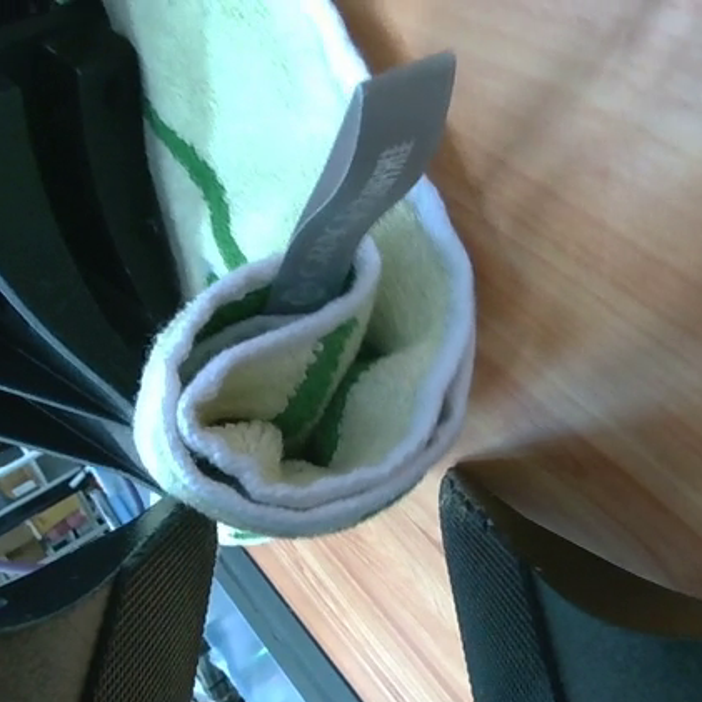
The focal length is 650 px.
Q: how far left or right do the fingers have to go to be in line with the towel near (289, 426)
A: left: 0.007 meters
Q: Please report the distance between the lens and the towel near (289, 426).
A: 0.113 meters
